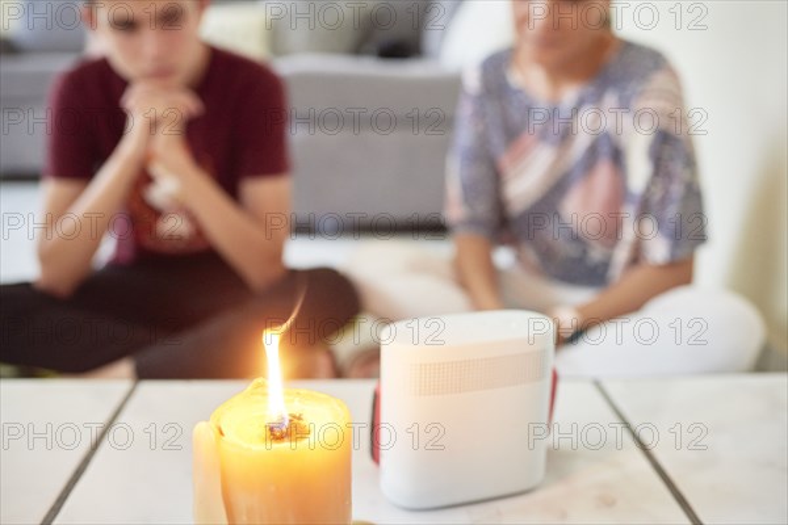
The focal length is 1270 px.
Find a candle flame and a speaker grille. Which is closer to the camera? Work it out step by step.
Candle flame: pixel (277, 369), depth: about 63.5 cm
Speaker grille: pixel (476, 374), depth: about 75.1 cm
Comparison: 63.5 < 75.1
Closer to the camera: candle flame
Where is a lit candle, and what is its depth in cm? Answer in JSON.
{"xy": [273, 456], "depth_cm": 62.5}
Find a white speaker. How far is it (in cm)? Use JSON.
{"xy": [462, 407], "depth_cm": 75.6}
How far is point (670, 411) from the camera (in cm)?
90.6
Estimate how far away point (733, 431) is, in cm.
87.3
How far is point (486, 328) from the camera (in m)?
0.767
